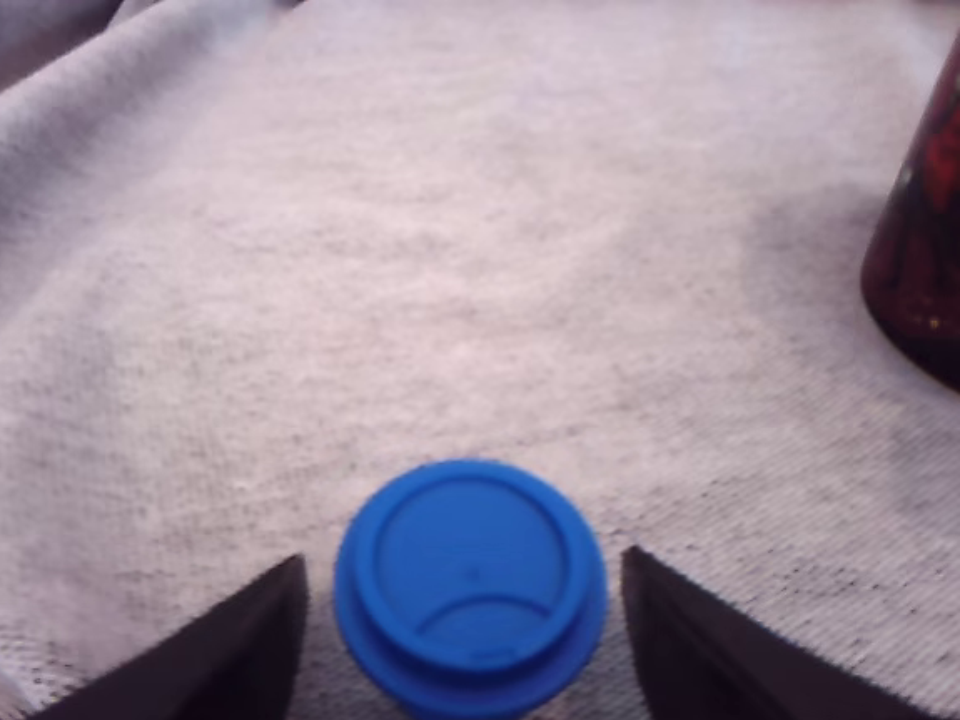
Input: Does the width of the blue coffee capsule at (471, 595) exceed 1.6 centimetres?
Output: yes
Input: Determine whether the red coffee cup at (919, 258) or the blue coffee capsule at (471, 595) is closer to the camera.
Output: the blue coffee capsule
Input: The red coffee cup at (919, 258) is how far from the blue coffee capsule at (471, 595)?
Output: approx. 13.1 centimetres
